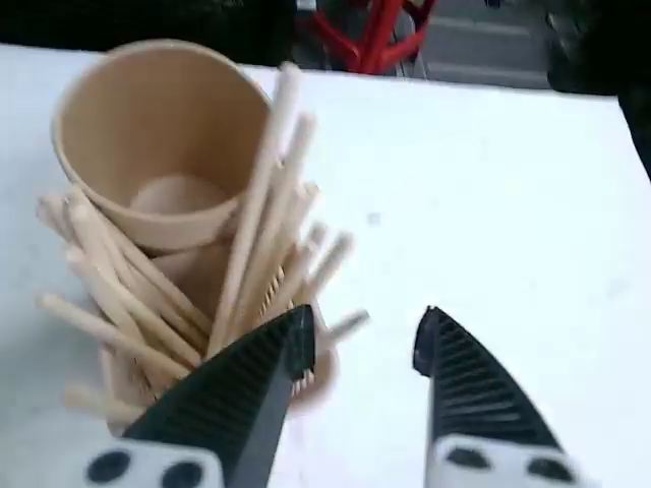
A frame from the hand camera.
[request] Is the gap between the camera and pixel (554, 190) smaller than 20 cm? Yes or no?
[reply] no
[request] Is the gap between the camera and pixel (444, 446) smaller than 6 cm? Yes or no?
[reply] no
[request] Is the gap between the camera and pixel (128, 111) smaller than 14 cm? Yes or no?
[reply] no
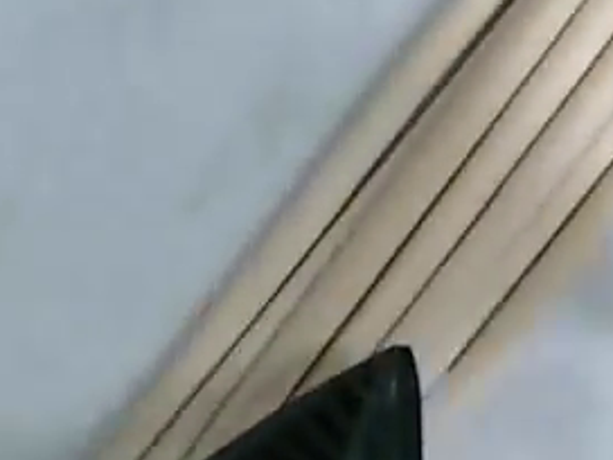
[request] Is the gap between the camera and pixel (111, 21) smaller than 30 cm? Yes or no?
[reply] yes
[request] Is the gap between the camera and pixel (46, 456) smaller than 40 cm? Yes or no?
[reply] yes
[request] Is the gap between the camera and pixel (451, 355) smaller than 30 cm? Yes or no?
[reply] yes
